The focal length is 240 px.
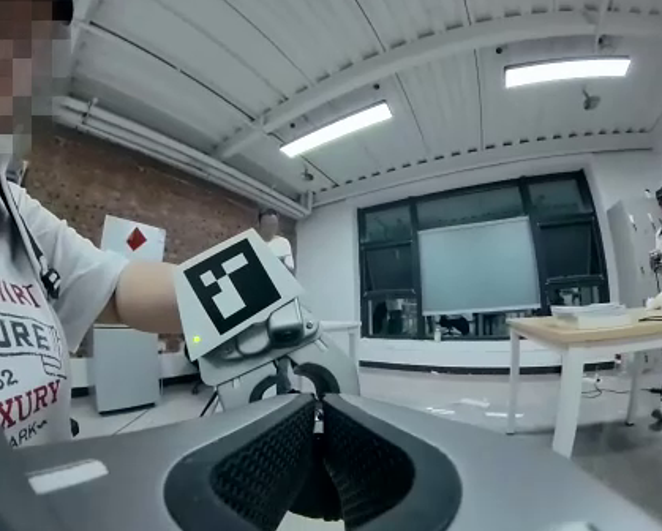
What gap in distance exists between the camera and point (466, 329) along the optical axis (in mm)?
3132

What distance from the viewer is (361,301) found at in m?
3.959

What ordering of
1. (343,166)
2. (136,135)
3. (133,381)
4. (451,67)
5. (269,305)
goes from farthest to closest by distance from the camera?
(343,166) > (136,135) > (451,67) > (133,381) > (269,305)

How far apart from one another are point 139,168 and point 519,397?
466.8 centimetres

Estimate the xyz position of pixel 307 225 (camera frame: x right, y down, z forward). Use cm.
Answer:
(-45.3, -77.7, 453.7)

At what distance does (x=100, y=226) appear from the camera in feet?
6.302

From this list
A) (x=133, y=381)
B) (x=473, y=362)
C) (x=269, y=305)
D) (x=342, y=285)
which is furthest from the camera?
(x=342, y=285)

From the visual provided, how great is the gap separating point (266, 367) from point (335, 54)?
2421 millimetres

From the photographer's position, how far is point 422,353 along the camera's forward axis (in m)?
3.200

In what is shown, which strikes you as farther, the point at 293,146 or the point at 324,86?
the point at 293,146

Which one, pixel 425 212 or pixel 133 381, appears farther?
pixel 425 212

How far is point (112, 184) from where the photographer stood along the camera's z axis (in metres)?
2.033

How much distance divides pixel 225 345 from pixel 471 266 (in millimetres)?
3707

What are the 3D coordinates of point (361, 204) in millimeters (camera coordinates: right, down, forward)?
(538, -1086, 4188)

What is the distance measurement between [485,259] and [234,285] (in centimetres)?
373.3

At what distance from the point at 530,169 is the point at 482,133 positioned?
1.013 m

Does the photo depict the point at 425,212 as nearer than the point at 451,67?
No

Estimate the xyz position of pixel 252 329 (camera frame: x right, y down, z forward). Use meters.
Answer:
(-0.056, 0.046, 0.162)

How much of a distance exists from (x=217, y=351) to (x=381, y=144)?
328.6 cm

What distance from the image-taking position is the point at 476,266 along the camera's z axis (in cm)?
316.4

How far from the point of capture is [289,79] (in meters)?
1.926

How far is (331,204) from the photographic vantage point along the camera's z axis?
4.327 meters

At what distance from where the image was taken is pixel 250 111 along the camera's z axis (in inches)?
90.00
